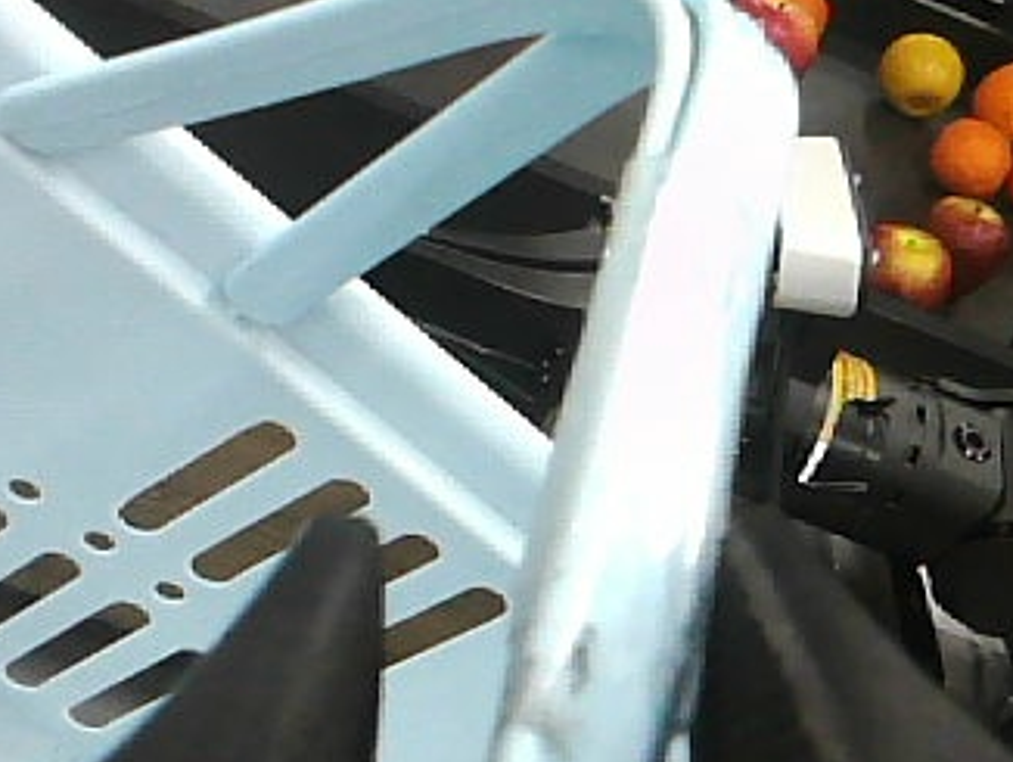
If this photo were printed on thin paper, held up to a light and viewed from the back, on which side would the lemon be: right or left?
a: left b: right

a

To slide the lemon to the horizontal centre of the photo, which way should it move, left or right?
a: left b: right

a

